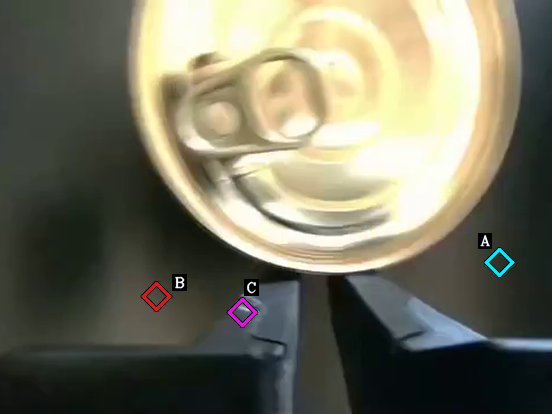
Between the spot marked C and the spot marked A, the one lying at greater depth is the spot marked A.
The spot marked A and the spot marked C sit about 12.6 cm from each other.
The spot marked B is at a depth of 11.5 cm.
